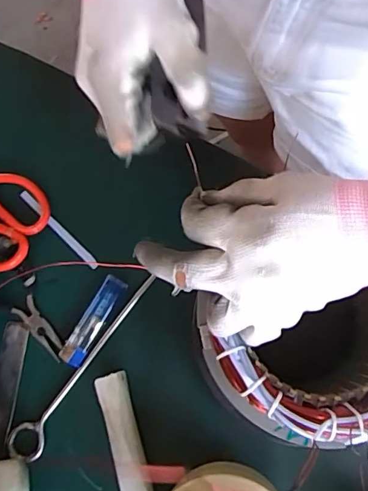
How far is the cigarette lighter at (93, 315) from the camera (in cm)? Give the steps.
Edge pixels: (118, 278), (66, 364)
Physical span ≈ 9.2 cm
Span in pixels = √((118 − 66)² + (364 − 278)²) = 100 px
Focal length ≈ 470 px
Depth = focal length × physical span ÷ span in pixels = 470 × 9.2 ÷ 100 = 43.2 cm
